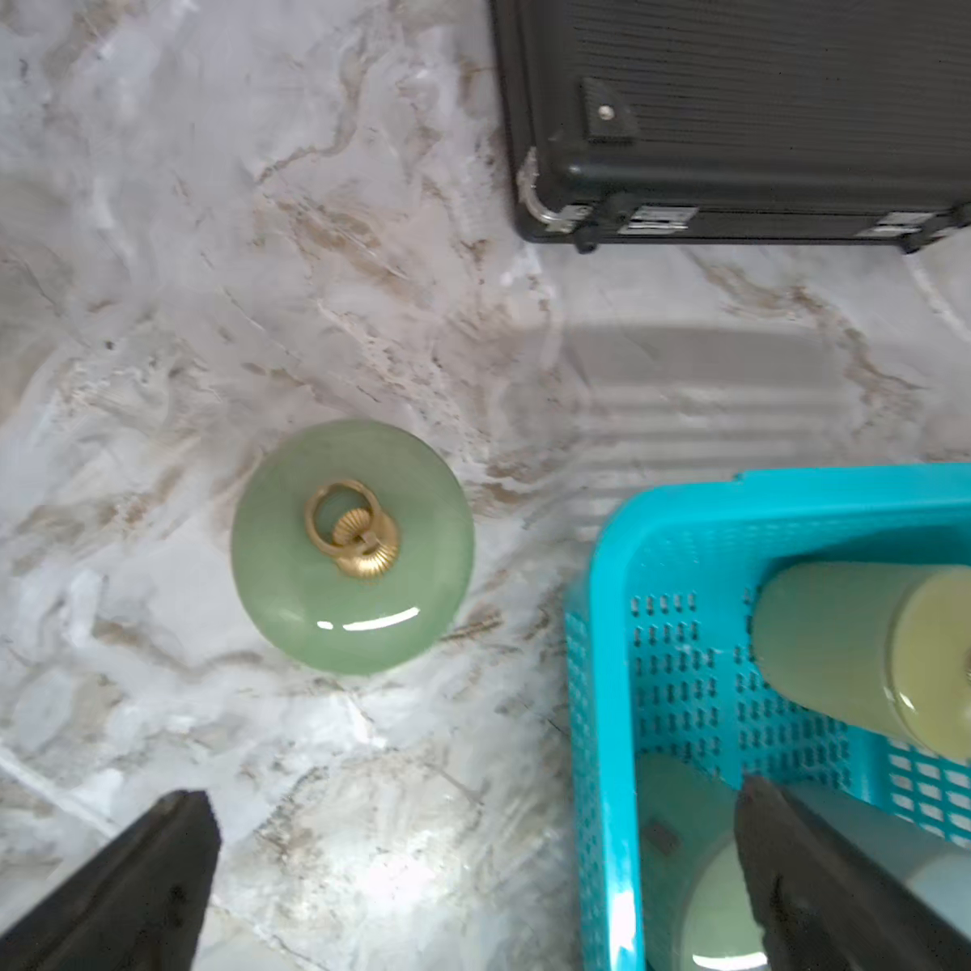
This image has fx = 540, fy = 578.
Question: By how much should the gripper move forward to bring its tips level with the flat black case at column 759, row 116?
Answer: The flat black case at column 759, row 116 is 24.6 centimetres ahead.

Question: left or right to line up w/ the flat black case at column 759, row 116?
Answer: Right, no doubt.

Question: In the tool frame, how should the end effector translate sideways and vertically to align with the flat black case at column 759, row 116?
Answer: Shift 13.4 centimetres right and 12.5 centimetres up.

